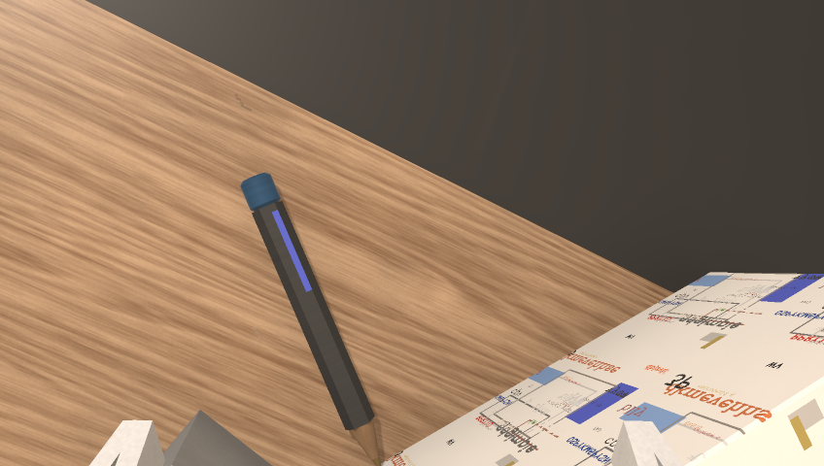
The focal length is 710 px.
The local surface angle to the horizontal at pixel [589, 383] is 90 degrees.
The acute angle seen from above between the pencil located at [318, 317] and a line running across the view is 67 degrees.
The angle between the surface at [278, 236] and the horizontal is 0 degrees.
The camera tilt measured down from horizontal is 79 degrees.
